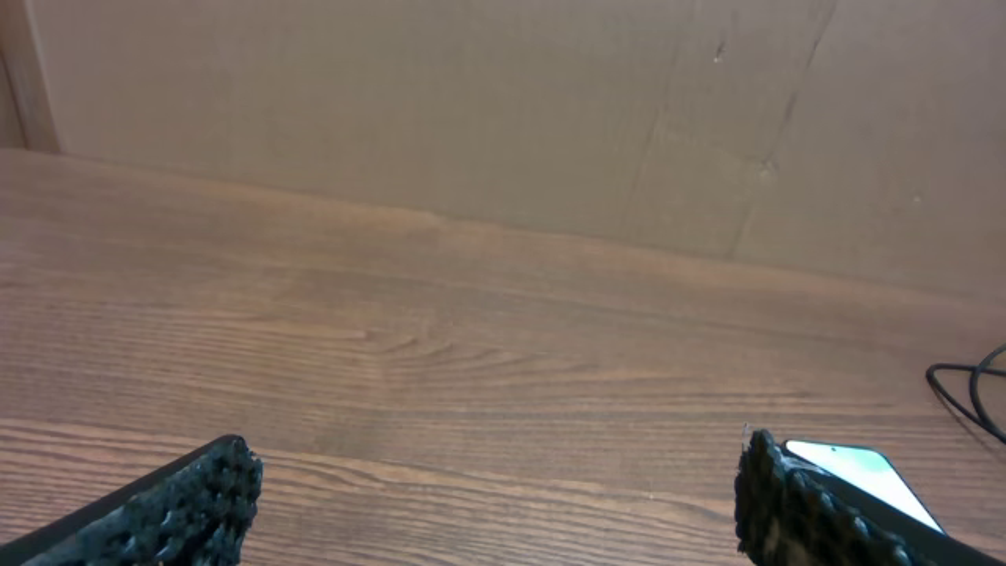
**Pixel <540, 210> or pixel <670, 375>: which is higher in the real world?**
pixel <540, 210>

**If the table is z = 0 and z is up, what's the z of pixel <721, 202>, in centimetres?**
approximately 6.8 centimetres

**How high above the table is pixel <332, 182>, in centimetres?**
approximately 1.6 centimetres

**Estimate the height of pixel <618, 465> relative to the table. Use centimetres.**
approximately 0.0 centimetres

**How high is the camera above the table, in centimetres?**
approximately 24.8 centimetres

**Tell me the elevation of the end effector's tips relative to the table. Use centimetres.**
approximately 17.2 centimetres

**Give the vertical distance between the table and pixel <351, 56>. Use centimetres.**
approximately 16.0 centimetres

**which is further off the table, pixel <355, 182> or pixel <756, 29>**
pixel <756, 29>

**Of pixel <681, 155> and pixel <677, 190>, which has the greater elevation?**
pixel <681, 155>

